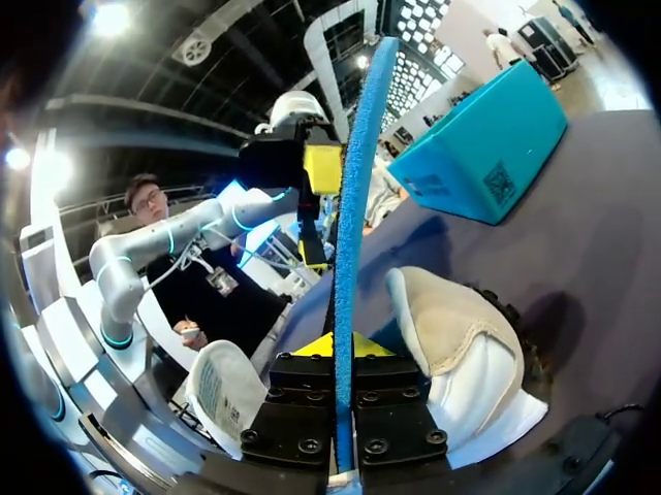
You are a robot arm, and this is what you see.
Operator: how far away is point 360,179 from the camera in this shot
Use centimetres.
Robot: Estimated at 6.0 centimetres.
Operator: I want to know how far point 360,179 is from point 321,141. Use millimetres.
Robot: approx 111 millimetres
